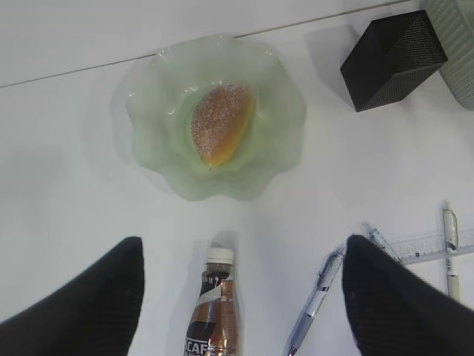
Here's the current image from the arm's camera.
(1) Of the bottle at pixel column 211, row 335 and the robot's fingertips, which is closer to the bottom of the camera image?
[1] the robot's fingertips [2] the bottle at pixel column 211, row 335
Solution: [2] the bottle at pixel column 211, row 335
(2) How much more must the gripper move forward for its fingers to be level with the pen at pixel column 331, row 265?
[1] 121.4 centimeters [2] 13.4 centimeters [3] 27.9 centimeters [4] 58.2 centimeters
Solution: [3] 27.9 centimeters
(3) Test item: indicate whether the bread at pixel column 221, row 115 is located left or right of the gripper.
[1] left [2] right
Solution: [1] left
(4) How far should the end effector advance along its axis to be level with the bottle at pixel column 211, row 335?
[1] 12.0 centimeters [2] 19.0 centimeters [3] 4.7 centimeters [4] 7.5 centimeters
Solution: [2] 19.0 centimeters
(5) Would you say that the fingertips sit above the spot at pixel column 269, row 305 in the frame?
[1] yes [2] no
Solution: [1] yes
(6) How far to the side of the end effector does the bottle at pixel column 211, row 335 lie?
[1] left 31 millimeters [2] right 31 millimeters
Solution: [1] left 31 millimeters
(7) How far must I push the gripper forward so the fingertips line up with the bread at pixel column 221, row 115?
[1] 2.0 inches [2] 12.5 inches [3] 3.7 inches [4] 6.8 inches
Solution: [2] 12.5 inches
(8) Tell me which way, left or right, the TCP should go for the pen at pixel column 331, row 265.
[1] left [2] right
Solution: [2] right
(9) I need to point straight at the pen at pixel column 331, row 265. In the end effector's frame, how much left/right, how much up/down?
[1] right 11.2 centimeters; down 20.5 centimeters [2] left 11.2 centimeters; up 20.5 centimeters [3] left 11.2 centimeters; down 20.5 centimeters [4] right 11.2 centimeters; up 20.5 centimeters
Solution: [1] right 11.2 centimeters; down 20.5 centimeters
